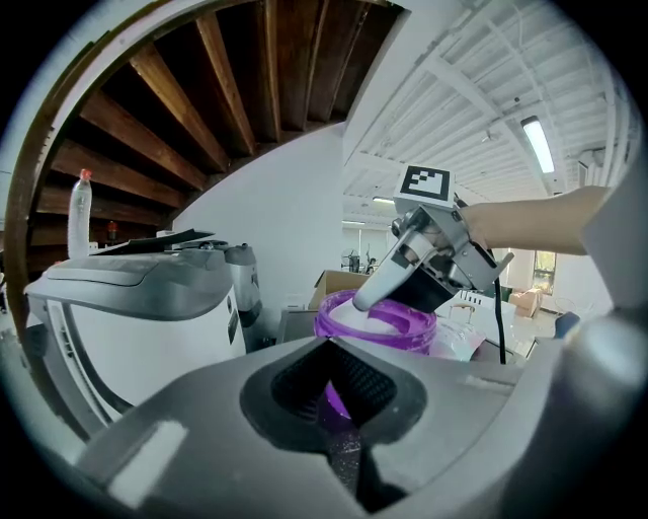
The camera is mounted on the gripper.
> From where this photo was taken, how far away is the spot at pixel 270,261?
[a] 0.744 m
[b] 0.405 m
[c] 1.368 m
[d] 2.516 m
[c] 1.368 m
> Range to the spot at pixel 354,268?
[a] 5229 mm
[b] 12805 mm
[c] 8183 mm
[a] 5229 mm
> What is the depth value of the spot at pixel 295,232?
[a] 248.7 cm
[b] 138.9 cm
[b] 138.9 cm
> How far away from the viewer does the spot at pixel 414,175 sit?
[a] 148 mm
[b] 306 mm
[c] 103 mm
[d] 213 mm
[a] 148 mm
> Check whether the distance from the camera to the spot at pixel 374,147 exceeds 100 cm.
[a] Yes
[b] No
[a] Yes
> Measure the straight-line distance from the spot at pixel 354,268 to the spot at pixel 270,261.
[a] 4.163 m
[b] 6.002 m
[a] 4.163 m
